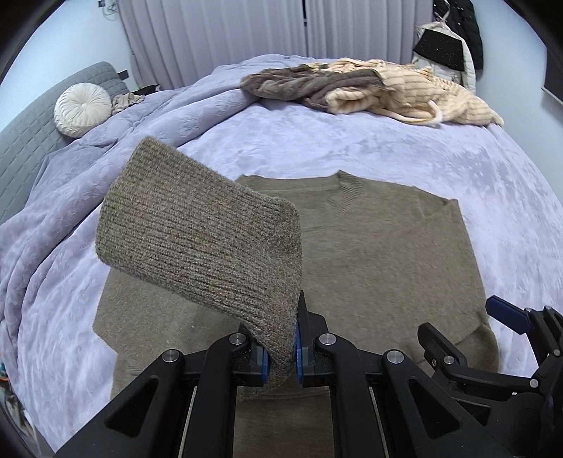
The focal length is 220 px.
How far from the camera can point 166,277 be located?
6.6 centimetres

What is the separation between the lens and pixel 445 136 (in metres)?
0.331

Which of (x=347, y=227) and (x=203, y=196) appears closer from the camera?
(x=203, y=196)

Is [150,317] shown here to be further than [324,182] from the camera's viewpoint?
No

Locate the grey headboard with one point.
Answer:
(21, 141)

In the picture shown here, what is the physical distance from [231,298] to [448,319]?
20.6 centimetres

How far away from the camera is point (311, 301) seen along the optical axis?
0.195 meters

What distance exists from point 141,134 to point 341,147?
43.0 centimetres

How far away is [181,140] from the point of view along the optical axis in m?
0.422

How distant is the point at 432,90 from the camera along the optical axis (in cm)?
35.4

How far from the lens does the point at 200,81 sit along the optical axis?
0.818 metres

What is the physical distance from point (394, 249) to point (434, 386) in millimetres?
185

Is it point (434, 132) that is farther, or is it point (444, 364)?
point (434, 132)

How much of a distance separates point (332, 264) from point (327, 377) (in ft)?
0.514

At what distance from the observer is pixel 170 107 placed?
0.479 meters

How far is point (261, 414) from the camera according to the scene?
13.8cm

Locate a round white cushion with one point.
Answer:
(83, 109)

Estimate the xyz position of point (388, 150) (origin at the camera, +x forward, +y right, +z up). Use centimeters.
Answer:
(30.3, 17.2, 14.7)

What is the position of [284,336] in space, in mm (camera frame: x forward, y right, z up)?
(82, 1, -39)

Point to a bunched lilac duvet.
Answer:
(106,141)
